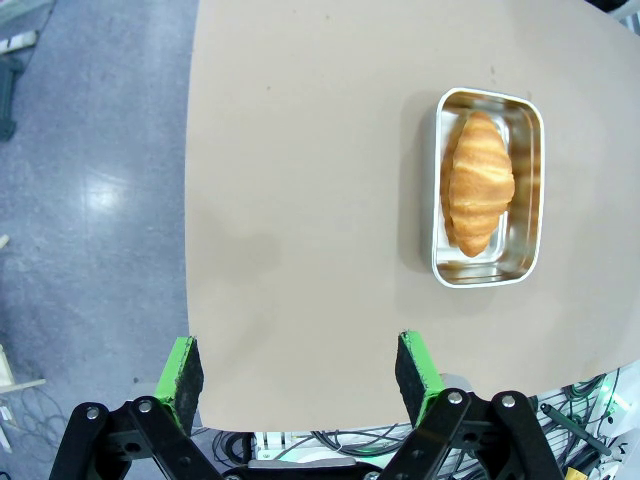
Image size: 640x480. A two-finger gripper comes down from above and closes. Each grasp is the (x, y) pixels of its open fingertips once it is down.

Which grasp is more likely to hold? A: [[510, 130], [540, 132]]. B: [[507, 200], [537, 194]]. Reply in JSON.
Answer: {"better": "B", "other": "off_balance"}

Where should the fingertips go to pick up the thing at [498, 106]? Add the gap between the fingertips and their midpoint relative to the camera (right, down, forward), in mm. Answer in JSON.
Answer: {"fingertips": [[485, 77], [487, 123]], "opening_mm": 50, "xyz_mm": [172, -150, 328]}

